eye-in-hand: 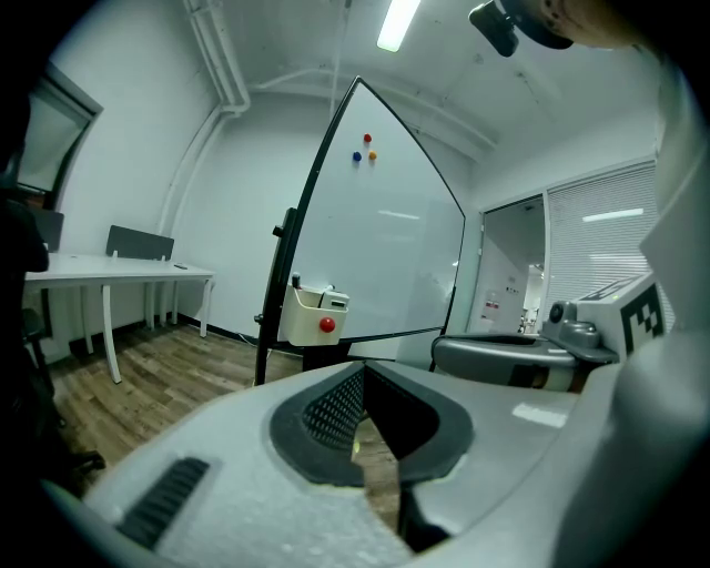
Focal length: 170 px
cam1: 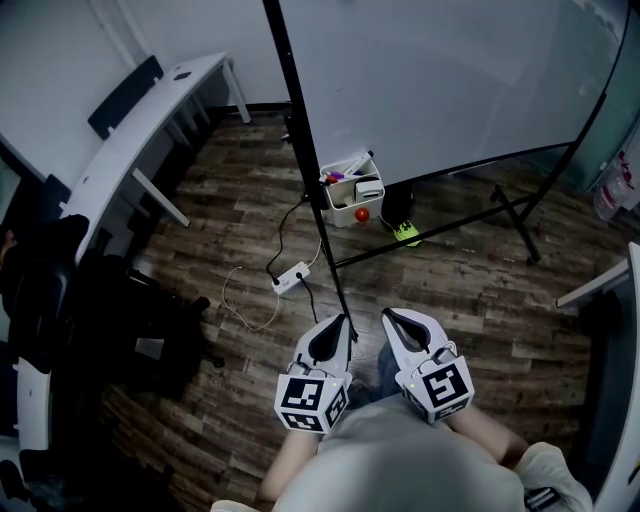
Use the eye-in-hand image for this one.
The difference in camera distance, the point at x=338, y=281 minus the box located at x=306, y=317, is 15.5 cm.
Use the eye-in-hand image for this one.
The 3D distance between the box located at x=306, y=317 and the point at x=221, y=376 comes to 146.1 cm.
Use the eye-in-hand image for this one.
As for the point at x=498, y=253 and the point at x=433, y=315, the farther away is the point at x=498, y=253.
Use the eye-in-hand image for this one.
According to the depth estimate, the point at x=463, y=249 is 195.1 cm from the camera.
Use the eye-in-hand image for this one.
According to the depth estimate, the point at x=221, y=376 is 104.0 cm from the camera.
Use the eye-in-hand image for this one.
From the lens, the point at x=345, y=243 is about 45.4 cm away.
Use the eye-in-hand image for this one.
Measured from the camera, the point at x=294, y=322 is 30.0 cm away.
